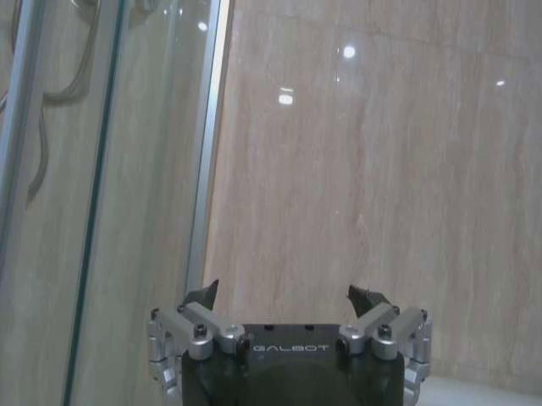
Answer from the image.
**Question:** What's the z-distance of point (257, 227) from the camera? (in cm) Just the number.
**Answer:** 66.8

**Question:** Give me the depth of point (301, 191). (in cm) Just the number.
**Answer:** 67.4

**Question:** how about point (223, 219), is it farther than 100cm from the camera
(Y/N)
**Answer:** N

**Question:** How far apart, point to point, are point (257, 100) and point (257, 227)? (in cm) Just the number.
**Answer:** 24.0

